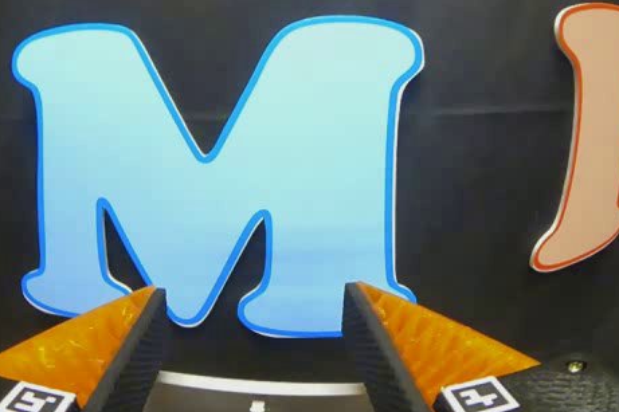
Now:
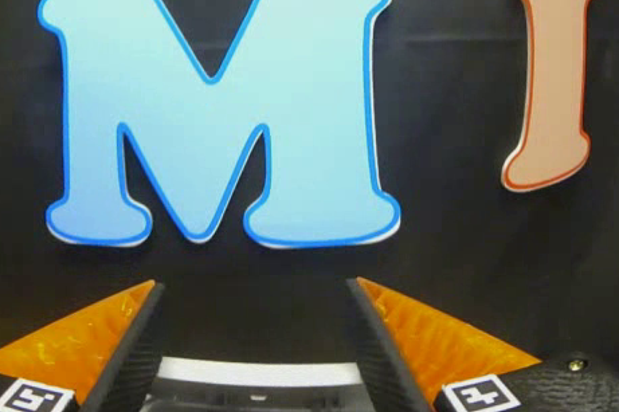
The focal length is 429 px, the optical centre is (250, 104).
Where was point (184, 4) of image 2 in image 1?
[178, 64]
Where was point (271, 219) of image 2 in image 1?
[269, 310]
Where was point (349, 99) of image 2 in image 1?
[367, 183]
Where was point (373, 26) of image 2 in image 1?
[401, 97]
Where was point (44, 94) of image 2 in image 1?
[21, 155]
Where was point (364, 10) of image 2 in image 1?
[391, 78]
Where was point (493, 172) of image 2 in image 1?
[521, 254]
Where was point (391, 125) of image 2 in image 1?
[413, 210]
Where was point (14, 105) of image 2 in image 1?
out of view
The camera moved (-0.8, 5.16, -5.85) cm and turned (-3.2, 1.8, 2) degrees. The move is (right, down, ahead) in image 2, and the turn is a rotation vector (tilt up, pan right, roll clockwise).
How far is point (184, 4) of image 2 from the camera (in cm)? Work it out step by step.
Same point in image 1: (178, 64)
Lens distortion: too large to triangulate
Depth: about 38.5 cm
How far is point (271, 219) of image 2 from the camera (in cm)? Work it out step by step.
Same point in image 1: (269, 310)
Lens distortion: too large to triangulate
Depth: about 37.8 cm
